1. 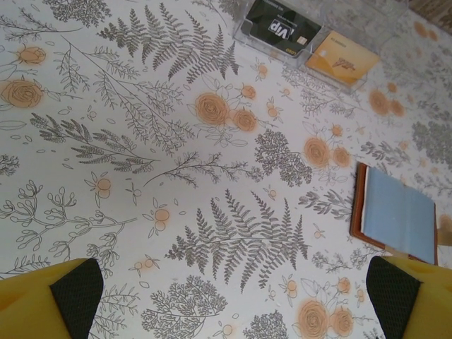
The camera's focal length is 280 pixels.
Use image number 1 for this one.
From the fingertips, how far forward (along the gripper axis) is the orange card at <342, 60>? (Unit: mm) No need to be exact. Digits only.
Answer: 334
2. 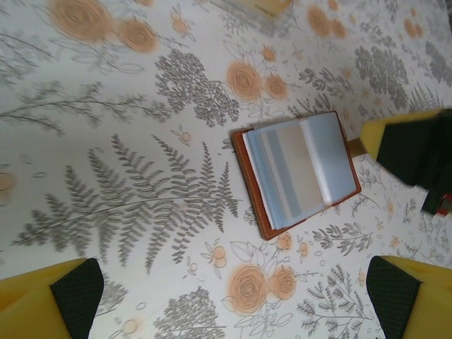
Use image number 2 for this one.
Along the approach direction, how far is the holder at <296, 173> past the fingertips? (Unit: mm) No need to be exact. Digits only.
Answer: 174
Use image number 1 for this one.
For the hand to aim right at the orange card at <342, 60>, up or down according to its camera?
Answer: up
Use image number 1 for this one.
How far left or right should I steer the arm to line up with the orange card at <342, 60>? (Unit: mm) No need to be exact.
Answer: right 154
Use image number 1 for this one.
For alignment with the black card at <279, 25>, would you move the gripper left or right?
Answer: right
